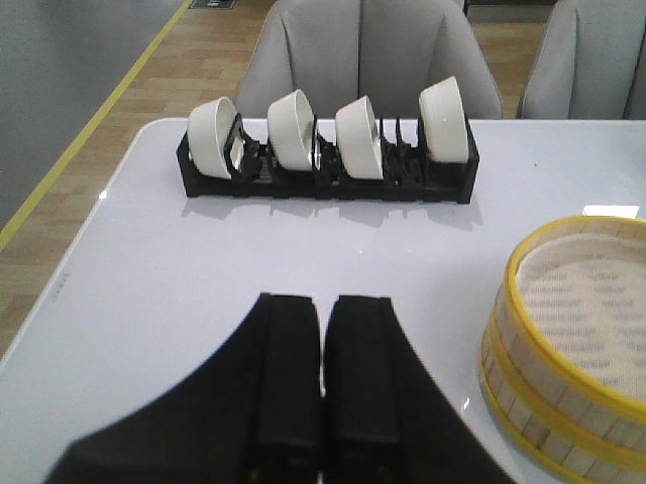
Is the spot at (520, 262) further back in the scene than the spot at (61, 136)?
no
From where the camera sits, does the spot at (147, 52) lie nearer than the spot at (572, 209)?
no
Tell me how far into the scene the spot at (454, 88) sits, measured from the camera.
about 63.2 cm
